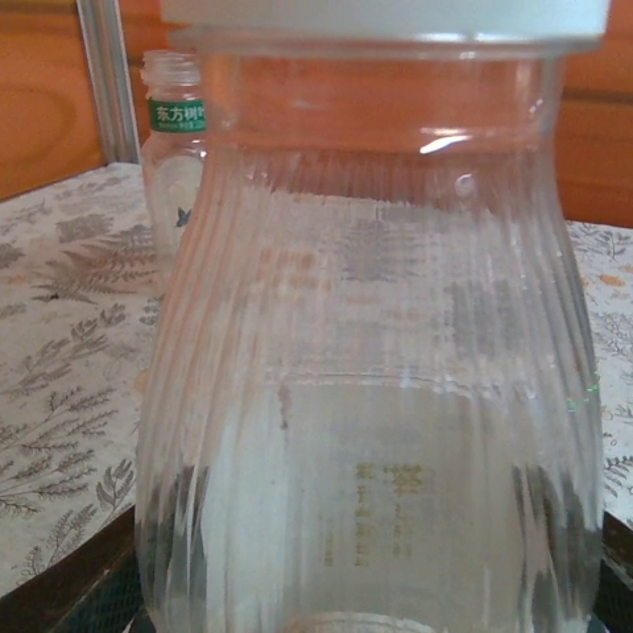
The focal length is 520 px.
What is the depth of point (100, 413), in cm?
26.7
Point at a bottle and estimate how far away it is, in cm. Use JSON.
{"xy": [174, 148], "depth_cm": 32.8}
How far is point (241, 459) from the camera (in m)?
0.065
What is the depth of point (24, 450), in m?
0.242
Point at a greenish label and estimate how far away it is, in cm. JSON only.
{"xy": [169, 115], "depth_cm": 32.0}
